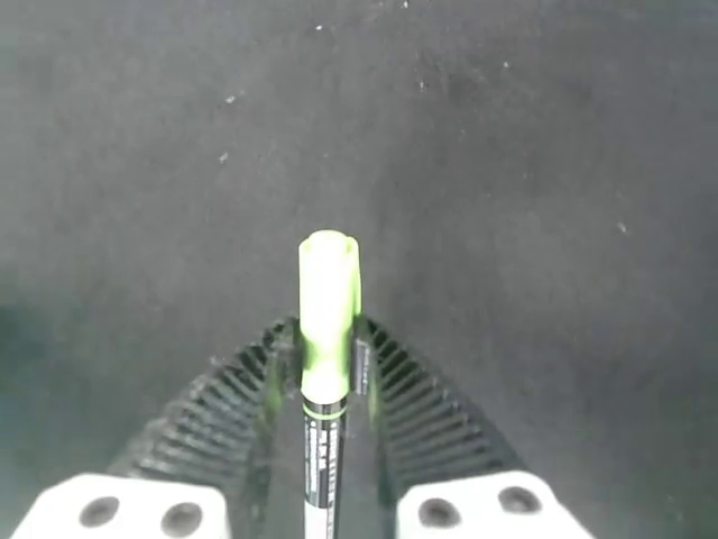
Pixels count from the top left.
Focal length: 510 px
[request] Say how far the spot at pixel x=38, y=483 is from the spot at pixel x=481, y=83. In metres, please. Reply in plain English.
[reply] The straight-line distance between the spot at pixel x=38, y=483 and the spot at pixel x=481, y=83 is 0.235 m.
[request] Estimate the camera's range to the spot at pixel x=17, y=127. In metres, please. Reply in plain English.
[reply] From where the picture was taken, the spot at pixel x=17, y=127 is about 0.163 m away.
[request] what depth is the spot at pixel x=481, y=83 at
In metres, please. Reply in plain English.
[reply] The spot at pixel x=481, y=83 is at a depth of 0.148 m.
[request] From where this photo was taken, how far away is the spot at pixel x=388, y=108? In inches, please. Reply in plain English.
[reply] The range from the camera to the spot at pixel x=388, y=108 is 6.0 in.
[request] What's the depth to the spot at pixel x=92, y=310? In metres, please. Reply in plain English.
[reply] Measured from the camera, the spot at pixel x=92, y=310 is 0.186 m away.
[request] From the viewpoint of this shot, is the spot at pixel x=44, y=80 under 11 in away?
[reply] yes
